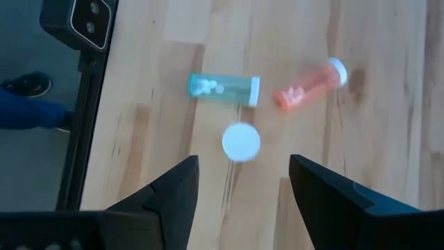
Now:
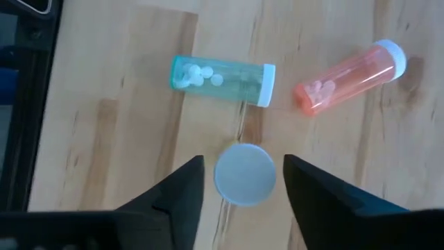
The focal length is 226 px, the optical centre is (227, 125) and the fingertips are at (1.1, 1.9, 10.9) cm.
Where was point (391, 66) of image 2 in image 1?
[338, 77]
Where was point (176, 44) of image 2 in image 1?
[190, 66]
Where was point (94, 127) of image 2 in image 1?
[132, 126]
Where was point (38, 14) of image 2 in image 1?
[97, 49]
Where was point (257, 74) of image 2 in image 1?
[247, 84]
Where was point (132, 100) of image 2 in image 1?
[160, 105]
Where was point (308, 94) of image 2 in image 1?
[284, 97]
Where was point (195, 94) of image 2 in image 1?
[205, 99]
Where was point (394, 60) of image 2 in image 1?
[339, 73]
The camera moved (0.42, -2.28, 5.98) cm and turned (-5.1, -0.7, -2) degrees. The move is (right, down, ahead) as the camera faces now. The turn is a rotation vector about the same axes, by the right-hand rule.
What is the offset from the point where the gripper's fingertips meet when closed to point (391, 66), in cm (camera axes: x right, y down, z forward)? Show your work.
Same point in image 1: (338, 77)
Lens distortion: small
With the camera's turn undone = (338, 77) rotated by (5.1, 0.7, 2) degrees = (346, 59)
Parallax in x = 346 - 391 = -45 px
Pixels from centre = 346 - 227 = 119 px
Depth = (focal length · move right - pixels from centre · move ahead) / parallax = (226 · 0.42 - 119 · 5.98) / (-45) = (94.92 - 711.62) / (-45) = -616.7 / (-45) = 13.7 cm
Right of the camera ≈ 10.1 cm
Down from the camera ≈ -3.7 cm
Offset = (right, down, depth) - fingertips = (10.1, -3.7, 13.7) - (1.1, 1.9, 10.9) = (9.0, -5.6, 2.8) cm
Between the fingers? no
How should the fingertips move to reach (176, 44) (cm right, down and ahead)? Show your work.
Same point in image 1: (190, 66)
Lens distortion: small
With the camera's turn undone = (190, 66) rotated by (5.1, 0.7, 2) degrees = (194, 43)
Parallax in x = 194 - 176 = 18 px
Pixels from centre = 194 - 227 = -33 px
Depth = (focal length · move right - pixels from centre · move ahead) / parallax = (226 · 0.42 - (-33) · 5.98) / 18 = (94.92 - (-197.34)) / 18 = 292.26 / 18 = 16.2 cm
Right of the camera = (x - centre x) · depth / focal length = (176 - 227) · 16.2 / 226 = -3.7 cm
Down from the camera = (y - centre y) · depth / focal length = (44 - 125) · 16.2 / 226 = -5.8 cm
Offset = (right, down, depth) - fingertips = (-3.7, -5.8, 16.2) - (1.1, 1.9, 10.9) = (-4.8, -7.7, 5.3) cm
Between the fingers? no
